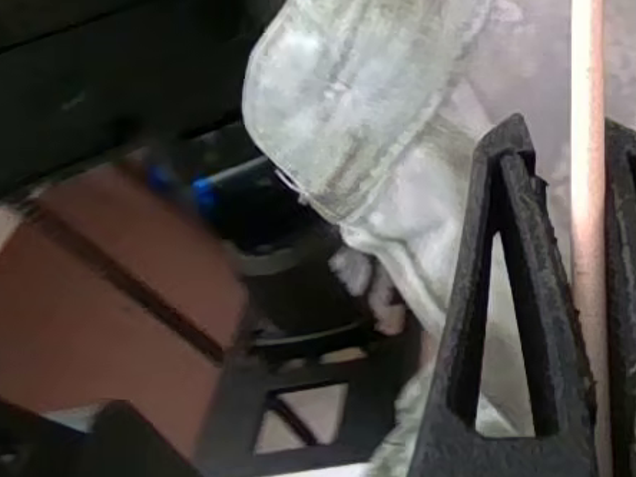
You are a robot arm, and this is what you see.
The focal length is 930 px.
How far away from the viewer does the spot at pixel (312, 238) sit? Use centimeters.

63.6cm.

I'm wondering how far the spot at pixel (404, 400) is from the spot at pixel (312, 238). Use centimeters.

13.4cm.

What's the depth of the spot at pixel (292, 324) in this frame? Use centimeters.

66.7cm.

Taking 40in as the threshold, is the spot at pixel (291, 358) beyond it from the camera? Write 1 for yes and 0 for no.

0

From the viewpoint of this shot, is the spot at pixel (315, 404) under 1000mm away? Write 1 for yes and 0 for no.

1

